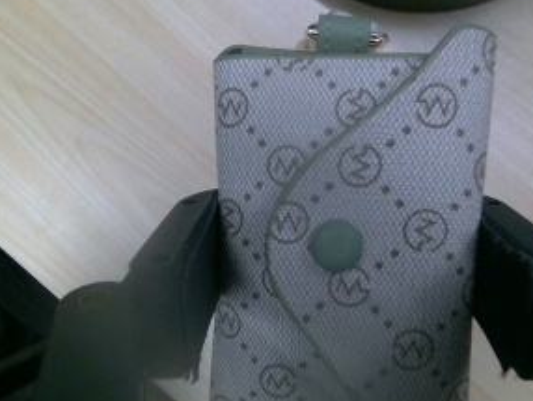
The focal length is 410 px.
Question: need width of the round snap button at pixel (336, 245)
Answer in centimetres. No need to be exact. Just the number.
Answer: 1

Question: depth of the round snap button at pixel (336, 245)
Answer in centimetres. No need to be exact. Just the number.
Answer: 8

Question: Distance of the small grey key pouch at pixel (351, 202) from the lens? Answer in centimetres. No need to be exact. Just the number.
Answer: 8

